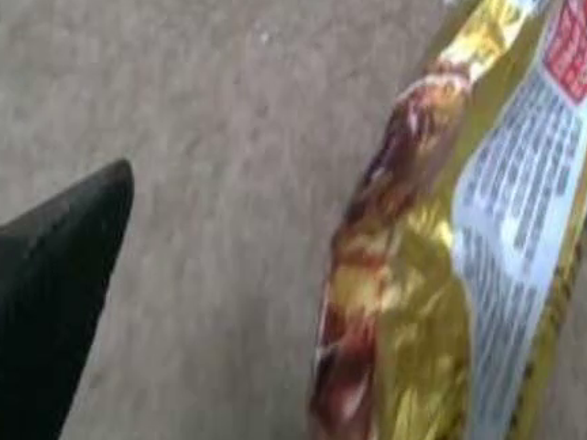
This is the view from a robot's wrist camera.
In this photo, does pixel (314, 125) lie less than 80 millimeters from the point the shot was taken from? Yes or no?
No

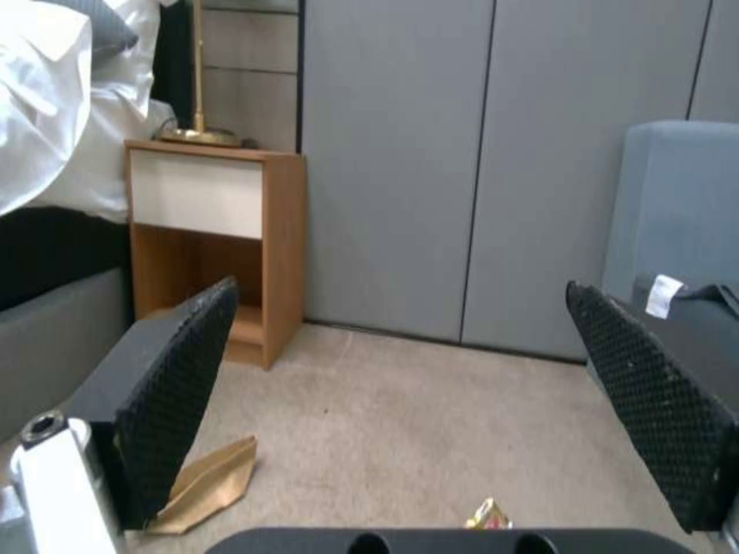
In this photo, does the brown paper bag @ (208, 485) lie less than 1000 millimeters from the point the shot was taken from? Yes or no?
Yes

